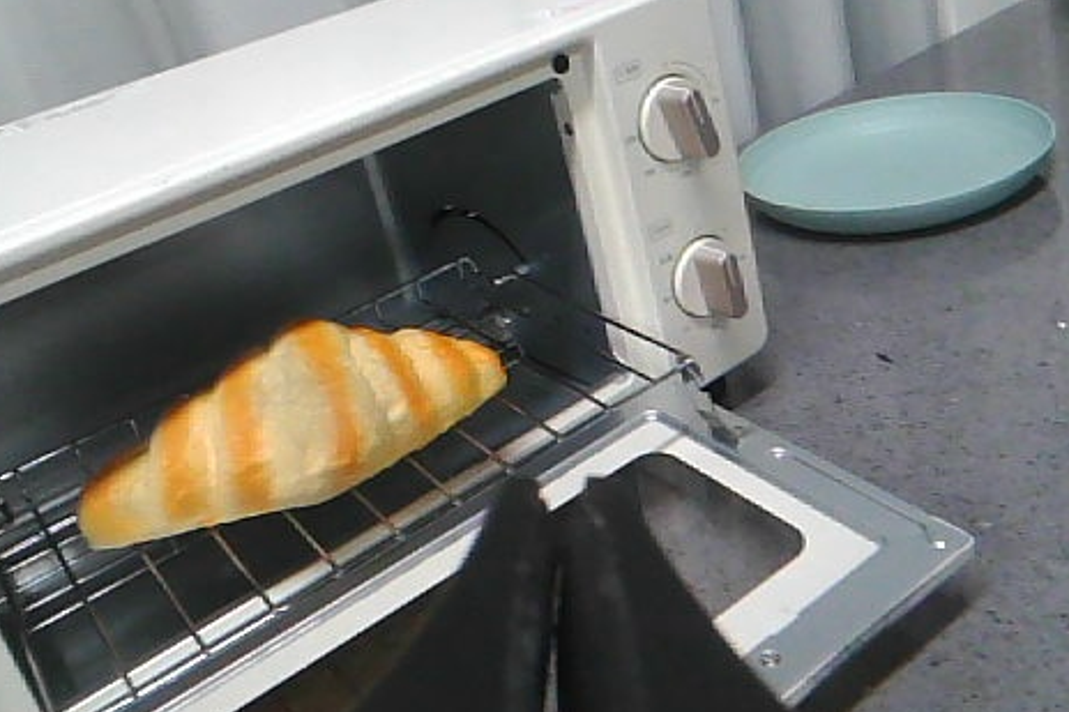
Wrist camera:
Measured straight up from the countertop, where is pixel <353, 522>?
Approx. 6.4 centimeters.
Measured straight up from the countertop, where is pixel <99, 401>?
Approx. 7.9 centimeters.
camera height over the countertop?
Approx. 29.6 centimeters.
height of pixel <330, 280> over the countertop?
Approx. 8.7 centimeters.
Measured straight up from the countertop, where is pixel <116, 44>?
Approx. 21.4 centimeters.
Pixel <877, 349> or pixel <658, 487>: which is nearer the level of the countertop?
Pixel <877, 349>.
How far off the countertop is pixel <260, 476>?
Approx. 11.1 centimeters.
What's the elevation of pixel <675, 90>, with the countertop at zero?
Approx. 17.0 centimeters.
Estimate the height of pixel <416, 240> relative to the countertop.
Approx. 8.9 centimeters.
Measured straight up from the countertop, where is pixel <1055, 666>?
Approx. 0.0 centimeters.
